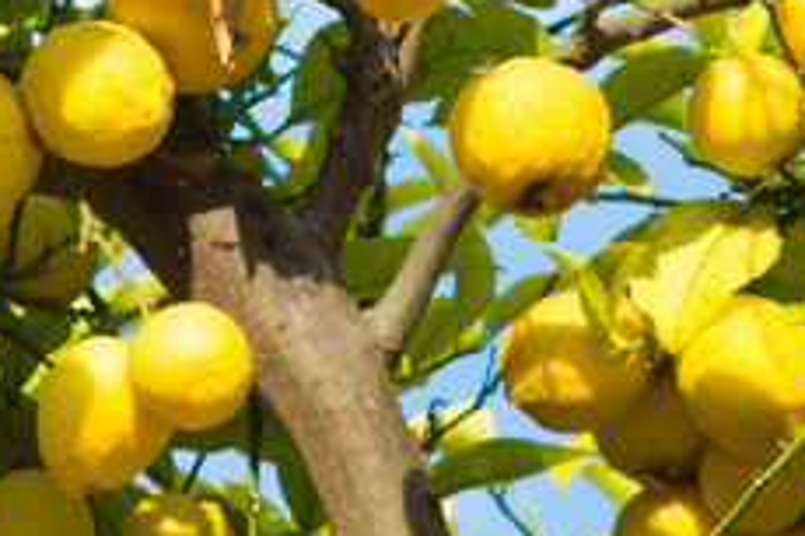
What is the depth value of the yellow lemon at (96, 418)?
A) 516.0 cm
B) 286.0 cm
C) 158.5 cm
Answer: C
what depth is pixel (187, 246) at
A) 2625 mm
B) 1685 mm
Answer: B
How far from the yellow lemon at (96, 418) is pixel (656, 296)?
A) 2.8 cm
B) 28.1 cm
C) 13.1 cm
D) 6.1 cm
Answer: B
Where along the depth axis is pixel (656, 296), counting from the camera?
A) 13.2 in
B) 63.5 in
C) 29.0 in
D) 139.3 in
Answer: B
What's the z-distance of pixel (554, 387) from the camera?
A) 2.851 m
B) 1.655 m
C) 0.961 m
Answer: B
